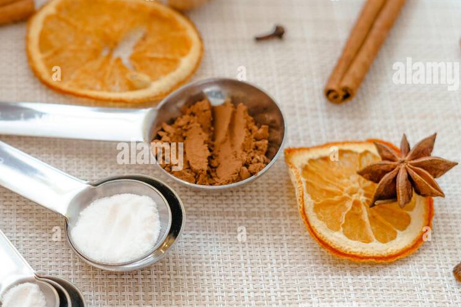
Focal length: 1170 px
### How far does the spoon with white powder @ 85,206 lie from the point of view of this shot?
Its depth is about 35.7 centimeters.

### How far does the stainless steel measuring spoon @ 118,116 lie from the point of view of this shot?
Its depth is about 37.5 centimeters.

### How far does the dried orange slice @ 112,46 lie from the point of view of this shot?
Its depth is about 40.2 centimeters.

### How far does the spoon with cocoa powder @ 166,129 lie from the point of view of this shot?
Its depth is about 36.9 centimeters.

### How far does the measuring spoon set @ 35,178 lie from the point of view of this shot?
Its depth is about 36.0 centimeters.

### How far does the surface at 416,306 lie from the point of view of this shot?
Its depth is about 34.7 centimeters.

